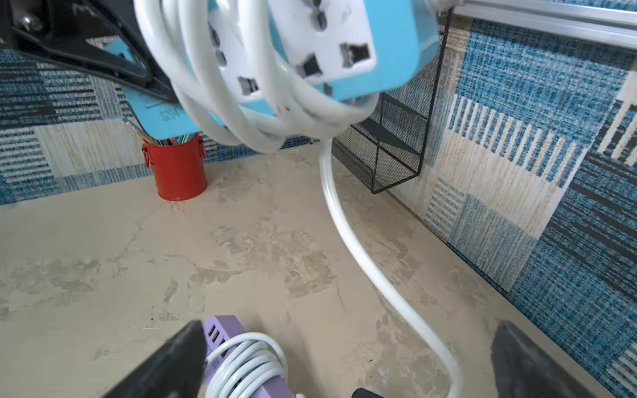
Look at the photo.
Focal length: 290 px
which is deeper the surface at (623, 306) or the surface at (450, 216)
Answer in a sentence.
From the camera's viewpoint, the farther of the surface at (623, 306) and the surface at (450, 216) is the surface at (450, 216).
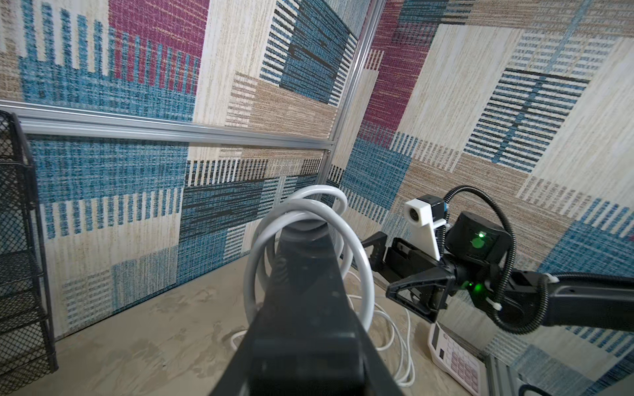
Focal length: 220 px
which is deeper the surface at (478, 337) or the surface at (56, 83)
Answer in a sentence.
From the camera's viewpoint, the farther of the surface at (478, 337) and the surface at (56, 83) is the surface at (478, 337).
